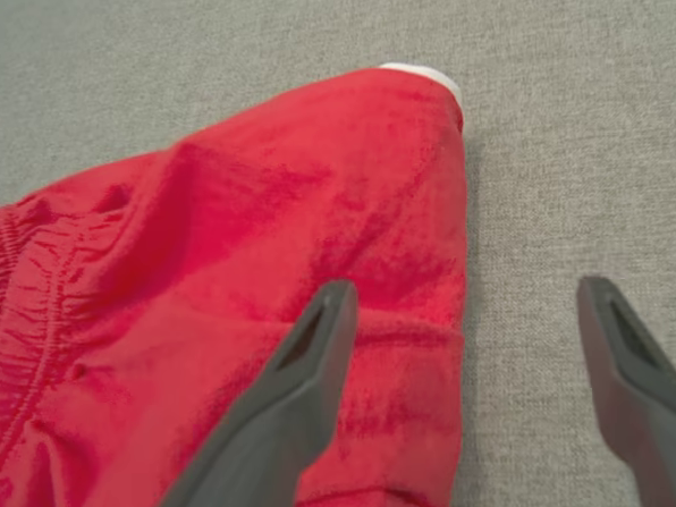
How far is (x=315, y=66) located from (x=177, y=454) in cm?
16.1

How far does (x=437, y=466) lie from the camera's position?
0.416 feet

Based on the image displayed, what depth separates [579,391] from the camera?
138 mm

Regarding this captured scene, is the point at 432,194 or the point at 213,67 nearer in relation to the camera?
the point at 432,194

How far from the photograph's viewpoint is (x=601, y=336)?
3.36 inches

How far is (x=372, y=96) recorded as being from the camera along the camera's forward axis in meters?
0.148

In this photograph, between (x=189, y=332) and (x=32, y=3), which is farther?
(x=32, y=3)

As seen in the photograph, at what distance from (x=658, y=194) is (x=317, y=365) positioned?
0.390ft

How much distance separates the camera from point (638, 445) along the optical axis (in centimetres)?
7.3

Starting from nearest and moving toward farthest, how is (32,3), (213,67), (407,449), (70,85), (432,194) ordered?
1. (407,449)
2. (432,194)
3. (213,67)
4. (70,85)
5. (32,3)

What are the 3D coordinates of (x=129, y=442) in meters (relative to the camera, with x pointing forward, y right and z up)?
(0.141, -0.048, -0.044)

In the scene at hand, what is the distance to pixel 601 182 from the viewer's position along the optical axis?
159mm

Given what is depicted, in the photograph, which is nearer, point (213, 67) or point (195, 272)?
point (195, 272)

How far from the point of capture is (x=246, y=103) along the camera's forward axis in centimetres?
24.0

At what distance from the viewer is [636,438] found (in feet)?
0.240

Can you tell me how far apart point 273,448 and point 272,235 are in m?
0.078

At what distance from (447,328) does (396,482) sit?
0.126 feet

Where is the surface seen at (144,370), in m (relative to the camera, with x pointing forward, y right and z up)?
(0.150, -0.047, -0.029)

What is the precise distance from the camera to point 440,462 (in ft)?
0.422

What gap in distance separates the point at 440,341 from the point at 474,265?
0.038m

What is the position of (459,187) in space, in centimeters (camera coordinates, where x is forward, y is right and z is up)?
(15.2, 3.4, 1.8)

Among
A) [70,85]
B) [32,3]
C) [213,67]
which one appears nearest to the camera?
[213,67]

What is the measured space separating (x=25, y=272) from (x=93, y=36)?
0.637ft
